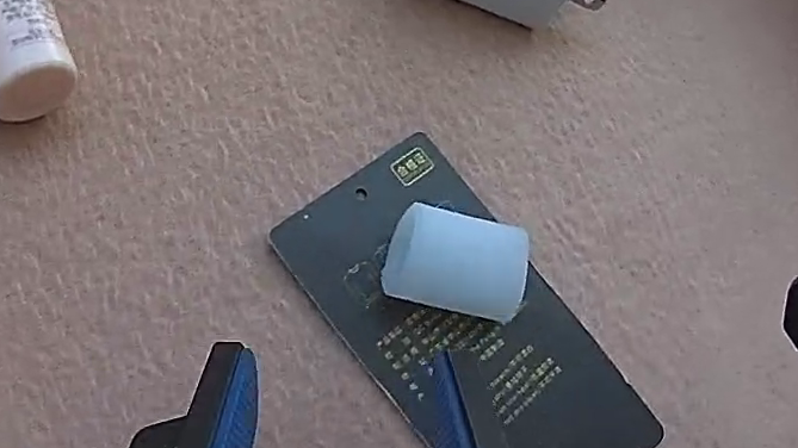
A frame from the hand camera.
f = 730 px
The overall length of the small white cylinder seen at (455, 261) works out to 3 cm.
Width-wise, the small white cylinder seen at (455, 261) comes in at 2 cm.
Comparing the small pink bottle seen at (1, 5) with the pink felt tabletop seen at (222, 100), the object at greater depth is the pink felt tabletop.
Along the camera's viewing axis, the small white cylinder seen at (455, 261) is 15 cm out.
